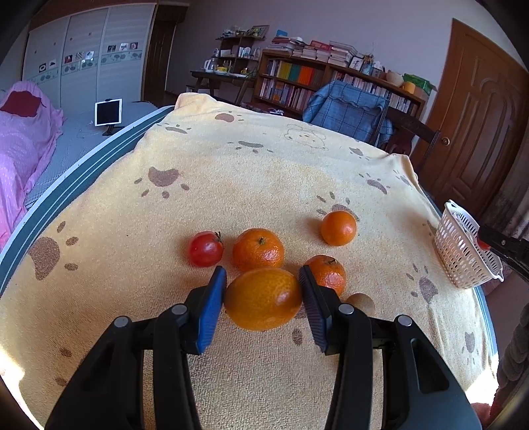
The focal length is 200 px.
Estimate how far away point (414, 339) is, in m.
0.05
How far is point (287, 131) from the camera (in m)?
0.41
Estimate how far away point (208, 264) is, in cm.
14.9
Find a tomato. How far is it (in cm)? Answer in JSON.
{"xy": [206, 248], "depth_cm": 14.6}
